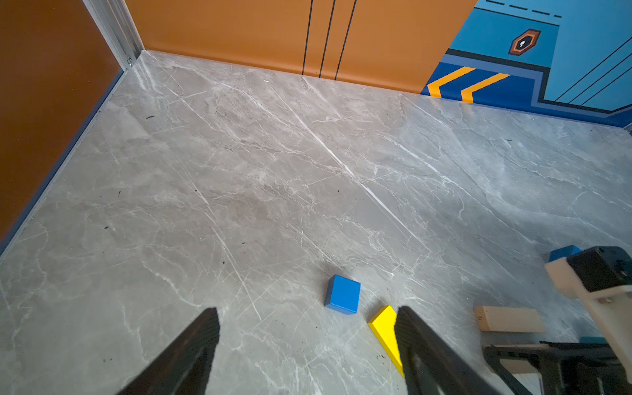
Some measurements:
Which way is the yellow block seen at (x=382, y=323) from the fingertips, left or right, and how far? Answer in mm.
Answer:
Right: 84 mm.
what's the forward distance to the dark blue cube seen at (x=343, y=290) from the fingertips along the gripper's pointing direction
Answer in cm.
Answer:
11 cm.
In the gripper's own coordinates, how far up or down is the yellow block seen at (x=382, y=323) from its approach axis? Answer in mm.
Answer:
Down: 140 mm.
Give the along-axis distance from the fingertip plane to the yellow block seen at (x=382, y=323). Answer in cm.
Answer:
9 cm.
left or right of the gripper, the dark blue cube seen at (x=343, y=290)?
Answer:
Right.
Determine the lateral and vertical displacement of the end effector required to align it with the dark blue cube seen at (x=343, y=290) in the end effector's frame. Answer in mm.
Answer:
Right: 40 mm and down: 106 mm.
